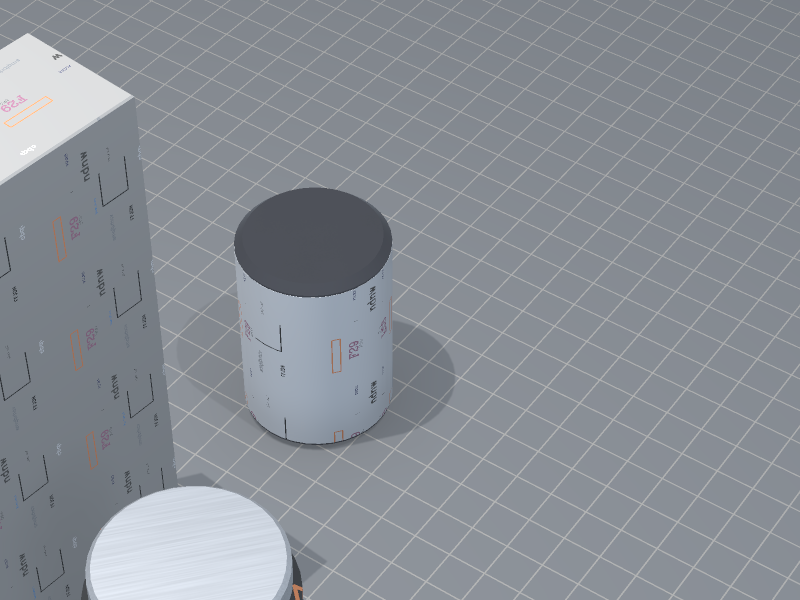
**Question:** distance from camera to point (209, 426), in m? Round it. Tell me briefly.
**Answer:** Point (209, 426) is at a depth of 1.05 m.

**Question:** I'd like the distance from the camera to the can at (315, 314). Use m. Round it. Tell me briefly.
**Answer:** The camera is separated from the can at (315, 314) by 0.97 m.

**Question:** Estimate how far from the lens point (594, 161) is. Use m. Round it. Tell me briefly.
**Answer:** From where the picture was taken, point (594, 161) is about 1.19 m away.

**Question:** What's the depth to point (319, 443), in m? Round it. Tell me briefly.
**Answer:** Point (319, 443) is at a depth of 1.03 m.

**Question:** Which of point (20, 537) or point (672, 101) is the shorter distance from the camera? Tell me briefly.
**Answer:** Between point (20, 537) and point (672, 101), the one more in the foreground is point (20, 537).

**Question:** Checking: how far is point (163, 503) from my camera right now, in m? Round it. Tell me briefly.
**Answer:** In camera coordinates, point (163, 503) has a depth of 0.85 m.

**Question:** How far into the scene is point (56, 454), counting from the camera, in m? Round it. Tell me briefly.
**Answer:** The camera is separated from point (56, 454) by 0.86 m.

